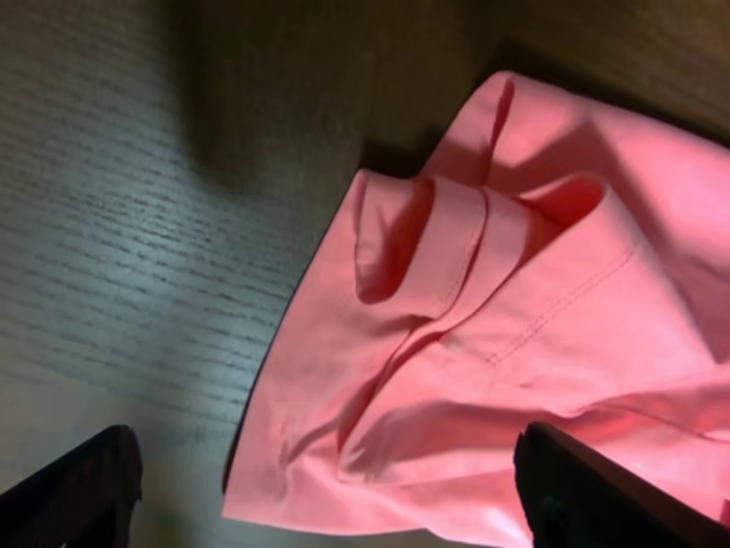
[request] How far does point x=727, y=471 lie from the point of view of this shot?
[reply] It's about 22.0 cm away.
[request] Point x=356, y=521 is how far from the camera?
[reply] Depth: 20.5 cm.
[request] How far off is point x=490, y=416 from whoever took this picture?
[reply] Approximately 18.4 cm.
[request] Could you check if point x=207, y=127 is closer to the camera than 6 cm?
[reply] no
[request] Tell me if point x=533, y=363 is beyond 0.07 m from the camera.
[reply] yes
